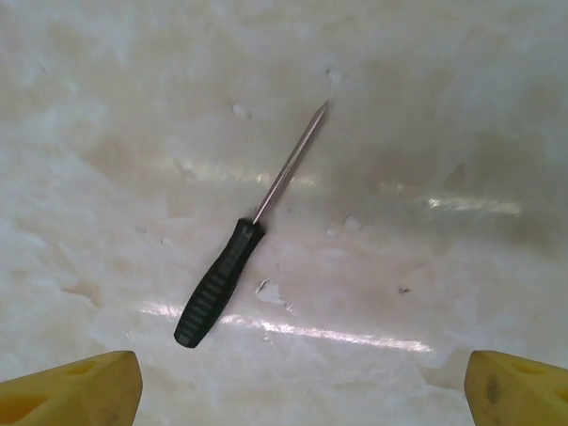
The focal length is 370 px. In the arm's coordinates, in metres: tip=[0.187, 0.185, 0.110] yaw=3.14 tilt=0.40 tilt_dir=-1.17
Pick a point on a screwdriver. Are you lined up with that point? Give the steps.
Screwdriver: pixel (210, 298)
Where the gripper would land: (333, 280)
Error right in the picture ≈ -0.061 m
Error up in the picture ≈ -0.007 m
Picture right, in the arm's axes = (cos(yaw), sin(yaw)) = (cos(3.14), sin(3.14)) = (-1.000, 0.002)
Picture up, in the arm's axes = (-sin(yaw), cos(yaw)) = (-0.002, -1.000)
Move = error right × picture right + error up × picture up = -0.061 × (-1.000, 0.002) + (-0.007) × (-0.002, -1.000) = (0.061, 0.007) m
Target = tip + move = (0.187, 0.185) + (0.061, 0.007) = (0.248, 0.192) m
Distance to move = √(0.061² + 0.007²) = 0.061 m
Lined up (within 0.02 m)? 0.061 ≥ 0.02, so no
